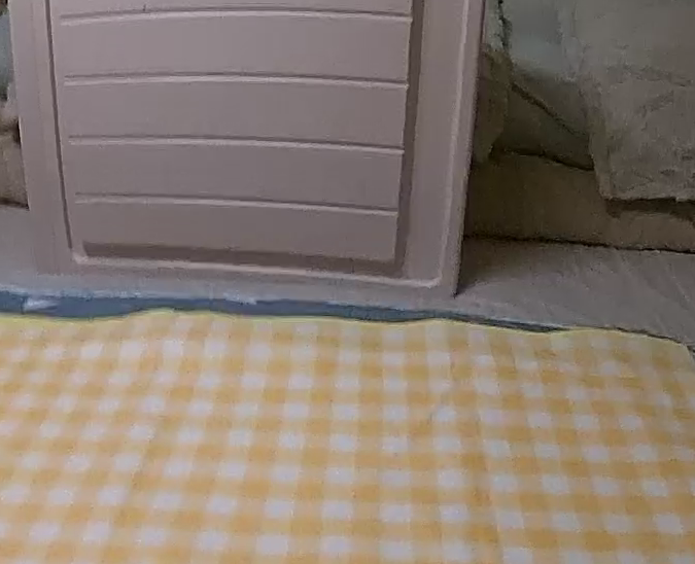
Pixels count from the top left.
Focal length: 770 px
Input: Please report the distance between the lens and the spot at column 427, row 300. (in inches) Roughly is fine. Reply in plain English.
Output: Along the camera's viewing axis, the spot at column 427, row 300 is 35 in out.
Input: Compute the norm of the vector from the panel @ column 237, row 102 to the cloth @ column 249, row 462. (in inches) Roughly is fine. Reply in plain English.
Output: The panel @ column 237, row 102 and the cloth @ column 249, row 462 sit about 17 in from each other.
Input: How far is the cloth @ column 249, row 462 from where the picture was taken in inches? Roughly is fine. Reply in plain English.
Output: The cloth @ column 249, row 462 is at a depth of 22 in.
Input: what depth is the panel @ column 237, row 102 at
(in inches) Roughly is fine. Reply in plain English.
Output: Along the camera's viewing axis, the panel @ column 237, row 102 is 32 in out.
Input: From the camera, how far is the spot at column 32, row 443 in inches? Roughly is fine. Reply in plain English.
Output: In this image, the depth of the spot at column 32, row 443 is roughly 22 in.
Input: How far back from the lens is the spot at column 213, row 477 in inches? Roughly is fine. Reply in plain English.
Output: The z-distance from the camera to the spot at column 213, row 477 is 21 in.
